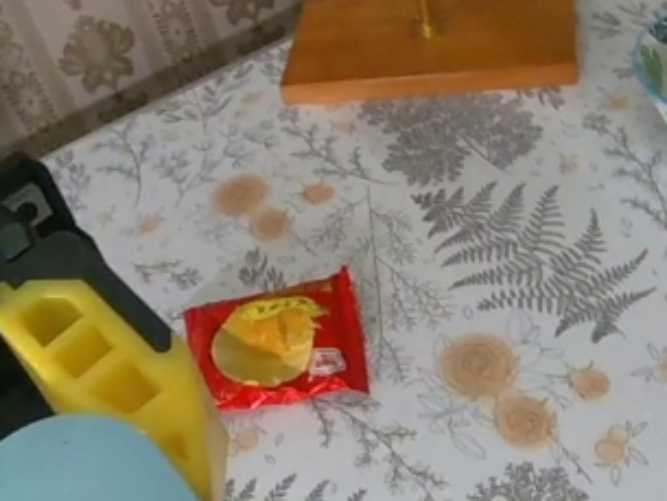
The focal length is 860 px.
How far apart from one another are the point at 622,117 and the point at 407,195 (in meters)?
0.150

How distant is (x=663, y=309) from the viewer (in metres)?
0.464

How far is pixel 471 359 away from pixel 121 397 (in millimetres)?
322

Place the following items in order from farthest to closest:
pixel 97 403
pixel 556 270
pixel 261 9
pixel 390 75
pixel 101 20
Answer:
1. pixel 261 9
2. pixel 101 20
3. pixel 390 75
4. pixel 556 270
5. pixel 97 403

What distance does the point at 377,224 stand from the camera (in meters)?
0.548

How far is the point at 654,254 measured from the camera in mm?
489

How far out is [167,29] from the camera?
74.3 centimetres

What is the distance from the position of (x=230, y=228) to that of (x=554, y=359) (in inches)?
9.05

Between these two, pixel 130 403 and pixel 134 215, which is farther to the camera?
pixel 134 215

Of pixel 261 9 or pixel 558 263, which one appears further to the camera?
pixel 261 9

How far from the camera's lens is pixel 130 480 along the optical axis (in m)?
0.142

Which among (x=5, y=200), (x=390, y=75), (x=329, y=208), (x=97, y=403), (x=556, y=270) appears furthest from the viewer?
(x=390, y=75)

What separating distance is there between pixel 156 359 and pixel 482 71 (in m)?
0.481

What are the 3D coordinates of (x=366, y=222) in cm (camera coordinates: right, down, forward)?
(2.0, -1.8, 55.2)

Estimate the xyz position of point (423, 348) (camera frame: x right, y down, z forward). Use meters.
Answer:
(0.049, 0.054, 0.476)

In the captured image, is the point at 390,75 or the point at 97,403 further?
the point at 390,75

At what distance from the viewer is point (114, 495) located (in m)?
0.140

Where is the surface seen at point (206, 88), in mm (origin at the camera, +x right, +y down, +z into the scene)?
(-103, -131, 688)

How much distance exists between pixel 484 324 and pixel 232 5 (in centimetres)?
42.0

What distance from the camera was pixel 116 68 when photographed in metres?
0.742

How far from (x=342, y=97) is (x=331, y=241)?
5.55 inches

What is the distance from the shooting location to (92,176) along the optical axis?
642 mm

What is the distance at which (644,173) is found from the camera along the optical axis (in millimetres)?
532
